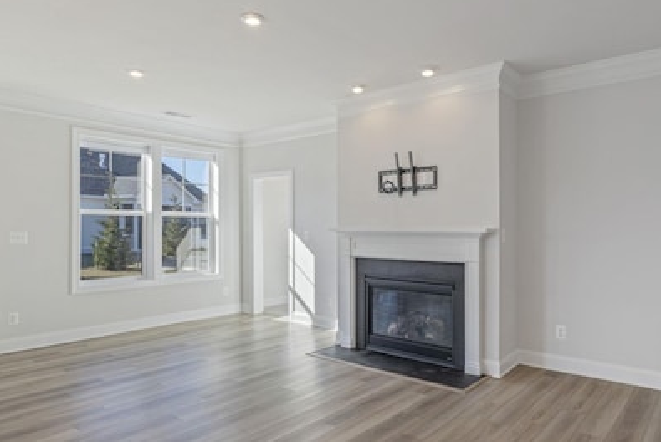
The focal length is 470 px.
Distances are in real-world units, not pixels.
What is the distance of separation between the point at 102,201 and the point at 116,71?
2.11 meters

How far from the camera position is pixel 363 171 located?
16.3 feet

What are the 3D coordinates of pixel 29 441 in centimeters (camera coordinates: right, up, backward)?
(-180, -133, -296)

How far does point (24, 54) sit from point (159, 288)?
3207 millimetres

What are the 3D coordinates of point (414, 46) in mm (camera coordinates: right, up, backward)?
(654, 1329, -3613)

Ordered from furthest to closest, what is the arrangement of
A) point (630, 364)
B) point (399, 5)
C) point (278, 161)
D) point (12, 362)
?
point (278, 161), point (12, 362), point (630, 364), point (399, 5)

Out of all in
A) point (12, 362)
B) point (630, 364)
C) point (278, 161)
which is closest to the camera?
point (630, 364)

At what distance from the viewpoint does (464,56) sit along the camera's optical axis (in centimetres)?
379

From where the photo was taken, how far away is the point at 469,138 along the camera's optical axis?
4.16 m

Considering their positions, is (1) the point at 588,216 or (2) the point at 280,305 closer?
(1) the point at 588,216

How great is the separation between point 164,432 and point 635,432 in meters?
2.97

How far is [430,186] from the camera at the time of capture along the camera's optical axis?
4.40m

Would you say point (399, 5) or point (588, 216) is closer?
point (399, 5)

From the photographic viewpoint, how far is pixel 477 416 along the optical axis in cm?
310

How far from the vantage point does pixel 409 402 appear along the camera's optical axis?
3.40 metres

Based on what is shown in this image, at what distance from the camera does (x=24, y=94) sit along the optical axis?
5271mm

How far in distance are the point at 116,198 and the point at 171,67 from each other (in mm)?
2479

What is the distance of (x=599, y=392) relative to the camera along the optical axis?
11.3 ft

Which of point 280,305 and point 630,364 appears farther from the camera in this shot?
point 280,305

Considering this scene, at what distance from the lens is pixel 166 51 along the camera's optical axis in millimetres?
3907

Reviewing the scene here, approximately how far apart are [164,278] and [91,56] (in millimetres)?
3168

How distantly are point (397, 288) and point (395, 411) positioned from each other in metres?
1.55

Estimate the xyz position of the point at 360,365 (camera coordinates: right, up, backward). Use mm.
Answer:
(296, -1356, -4328)
